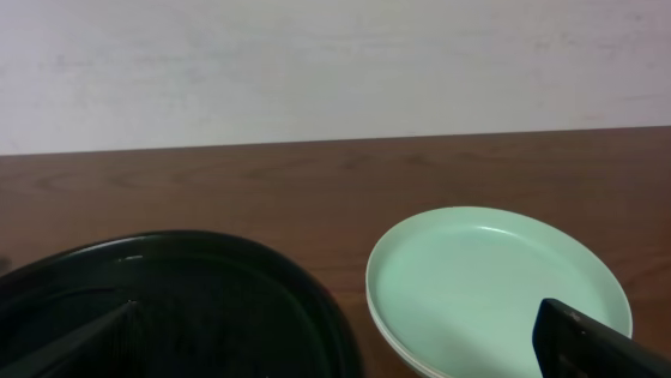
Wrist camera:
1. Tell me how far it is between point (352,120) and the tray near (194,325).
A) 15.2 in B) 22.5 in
A) 15.2 in
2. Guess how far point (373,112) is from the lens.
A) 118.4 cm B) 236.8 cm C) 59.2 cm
C) 59.2 cm
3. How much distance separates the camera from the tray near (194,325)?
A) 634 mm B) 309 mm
B) 309 mm
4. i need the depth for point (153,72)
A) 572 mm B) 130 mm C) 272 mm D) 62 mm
A) 572 mm
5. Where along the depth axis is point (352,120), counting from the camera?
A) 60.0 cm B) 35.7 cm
A) 60.0 cm
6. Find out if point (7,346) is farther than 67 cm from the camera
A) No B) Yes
A) No
